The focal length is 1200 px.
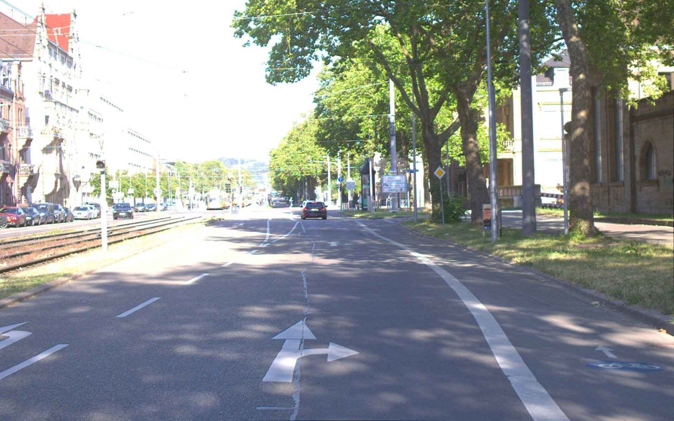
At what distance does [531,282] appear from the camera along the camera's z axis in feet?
77.5

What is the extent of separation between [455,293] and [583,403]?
1108 cm

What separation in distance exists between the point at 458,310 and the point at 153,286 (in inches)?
277

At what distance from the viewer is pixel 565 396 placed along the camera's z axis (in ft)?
32.9

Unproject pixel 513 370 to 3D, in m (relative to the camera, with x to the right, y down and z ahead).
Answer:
(1.72, 1.57, 11.59)

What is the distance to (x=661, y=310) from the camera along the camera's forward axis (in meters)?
16.0

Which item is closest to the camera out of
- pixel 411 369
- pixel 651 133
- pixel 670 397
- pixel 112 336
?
pixel 670 397

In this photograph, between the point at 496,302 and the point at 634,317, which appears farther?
the point at 496,302

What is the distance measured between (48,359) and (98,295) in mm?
8099

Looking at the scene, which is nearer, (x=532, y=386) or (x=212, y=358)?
(x=532, y=386)

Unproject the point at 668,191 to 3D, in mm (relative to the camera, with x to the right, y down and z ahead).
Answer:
(15190, -660, 54788)

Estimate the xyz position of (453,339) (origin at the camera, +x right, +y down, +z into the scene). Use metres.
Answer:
(1.38, 1.53, 13.98)

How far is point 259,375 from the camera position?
36.3 feet

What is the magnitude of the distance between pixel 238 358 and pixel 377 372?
5.53ft

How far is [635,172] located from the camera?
194ft

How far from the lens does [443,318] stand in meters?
16.4

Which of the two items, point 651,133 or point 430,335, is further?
point 651,133

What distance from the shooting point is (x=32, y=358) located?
481 inches

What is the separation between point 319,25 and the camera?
1813 inches

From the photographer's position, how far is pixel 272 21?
4789cm

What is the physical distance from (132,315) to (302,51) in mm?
34824

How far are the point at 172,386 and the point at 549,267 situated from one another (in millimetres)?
16937

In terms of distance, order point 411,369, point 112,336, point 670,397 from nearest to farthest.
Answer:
point 670,397 → point 411,369 → point 112,336
